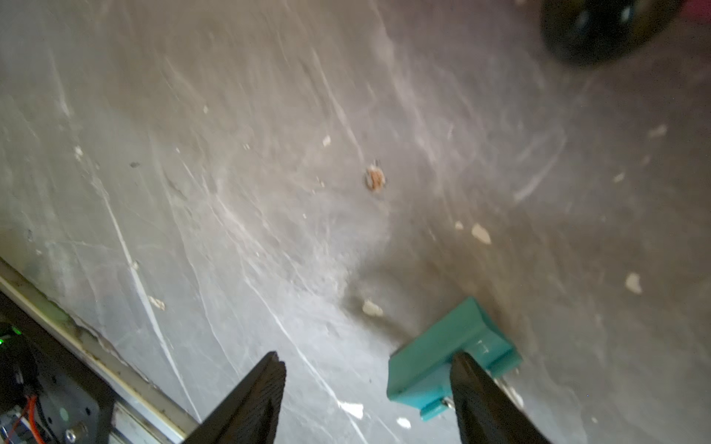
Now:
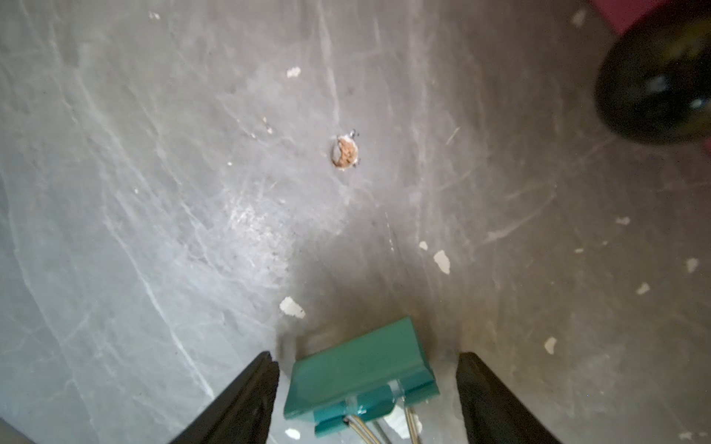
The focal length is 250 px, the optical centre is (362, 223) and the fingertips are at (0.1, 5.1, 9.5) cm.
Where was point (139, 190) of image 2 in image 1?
[259, 253]
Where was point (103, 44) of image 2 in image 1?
[226, 174]
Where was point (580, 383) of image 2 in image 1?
[698, 318]
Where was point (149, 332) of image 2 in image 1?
[283, 352]
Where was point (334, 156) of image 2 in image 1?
[368, 183]
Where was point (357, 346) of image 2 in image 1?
[432, 328]
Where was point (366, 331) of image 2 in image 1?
[440, 316]
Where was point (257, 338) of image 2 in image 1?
[353, 340]
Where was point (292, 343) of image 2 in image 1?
[380, 338]
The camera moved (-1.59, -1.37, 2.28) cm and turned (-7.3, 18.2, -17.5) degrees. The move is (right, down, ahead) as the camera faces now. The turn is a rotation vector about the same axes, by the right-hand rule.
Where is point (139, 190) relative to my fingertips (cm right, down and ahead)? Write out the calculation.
Same point in image 1: (259, 253)
Lens distortion: small, but non-square pixels can throw off triangulation
Depth by eye ≈ 9.1 cm
Right of the camera = (x - centre x) × depth / focal length = (139 - 362) × 9.1 / 250 = -8.1 cm
Down from the camera = (y - centre y) × depth / focal length = (190 - 223) × 9.1 / 250 = -1.2 cm
From the fingertips = (right, down, depth) - fingertips = (-8.1, -1.2, 9.1) - (0.1, 5.1, 9.5) = (-8.2, -6.3, -0.4) cm
Between the fingers? no
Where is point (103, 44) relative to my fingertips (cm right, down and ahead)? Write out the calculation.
Same point in image 1: (226, 174)
Lens distortion: small, but non-square pixels can throw off triangulation
Depth by eye ≈ 8.2 cm
Right of the camera ≈ -8.6 cm
Down from the camera ≈ -5.4 cm
From the fingertips = (right, down, depth) - fingertips = (-8.6, -5.4, 8.2) - (0.1, 5.1, 9.5) = (-8.7, -10.5, -1.3) cm
Between the fingers? no
